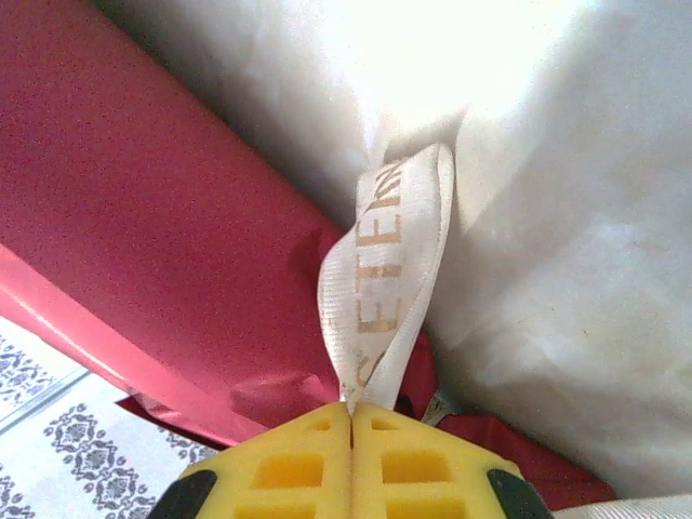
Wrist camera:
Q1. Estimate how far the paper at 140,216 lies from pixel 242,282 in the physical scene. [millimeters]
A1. 31 mm

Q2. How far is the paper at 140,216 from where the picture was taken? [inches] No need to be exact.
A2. 4 in

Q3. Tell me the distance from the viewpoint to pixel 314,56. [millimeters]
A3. 121 mm

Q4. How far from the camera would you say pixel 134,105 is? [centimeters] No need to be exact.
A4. 12 cm

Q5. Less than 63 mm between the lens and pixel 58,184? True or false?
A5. False

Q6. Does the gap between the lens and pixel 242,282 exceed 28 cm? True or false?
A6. False

